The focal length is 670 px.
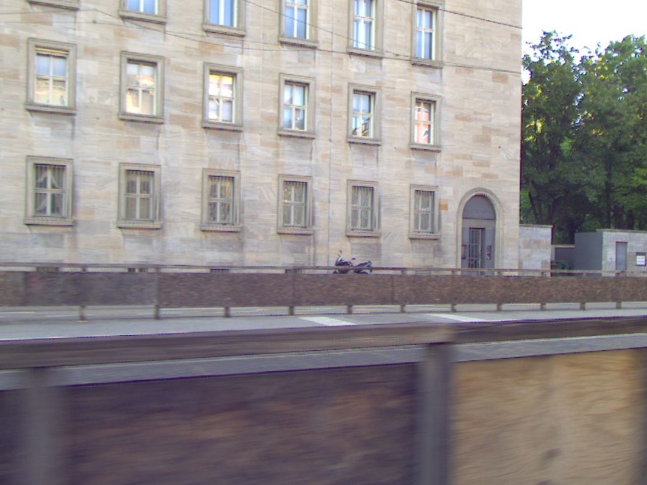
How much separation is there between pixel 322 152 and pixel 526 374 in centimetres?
2239

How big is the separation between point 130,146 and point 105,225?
3.15 meters

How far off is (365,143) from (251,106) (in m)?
5.62

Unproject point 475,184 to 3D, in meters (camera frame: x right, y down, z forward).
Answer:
(7.51, -2.74, 33.63)

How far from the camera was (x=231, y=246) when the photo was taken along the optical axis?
28.1 metres

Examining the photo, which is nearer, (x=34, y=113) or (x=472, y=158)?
(x=34, y=113)

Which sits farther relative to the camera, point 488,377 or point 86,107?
point 86,107

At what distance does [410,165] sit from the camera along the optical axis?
31999 mm

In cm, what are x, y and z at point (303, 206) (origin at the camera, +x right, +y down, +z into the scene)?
(-89, -154, 2952)

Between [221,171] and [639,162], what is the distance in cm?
2743

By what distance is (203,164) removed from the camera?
90.3 feet

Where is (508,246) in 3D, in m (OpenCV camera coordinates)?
(9.45, 0.18, 34.64)

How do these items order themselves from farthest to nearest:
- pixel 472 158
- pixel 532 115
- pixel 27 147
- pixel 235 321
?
pixel 532 115, pixel 472 158, pixel 27 147, pixel 235 321

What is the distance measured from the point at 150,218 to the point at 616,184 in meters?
27.4

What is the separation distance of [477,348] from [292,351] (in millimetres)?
2942

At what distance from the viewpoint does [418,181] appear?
3219 centimetres

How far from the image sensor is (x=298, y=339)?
10989 millimetres

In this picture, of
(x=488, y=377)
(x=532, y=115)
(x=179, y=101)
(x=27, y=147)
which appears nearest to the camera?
(x=488, y=377)

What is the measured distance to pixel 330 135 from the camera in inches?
1186

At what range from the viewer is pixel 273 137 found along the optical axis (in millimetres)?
28902

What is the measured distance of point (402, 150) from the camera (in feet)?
105

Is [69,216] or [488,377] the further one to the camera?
[69,216]

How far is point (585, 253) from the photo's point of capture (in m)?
39.1
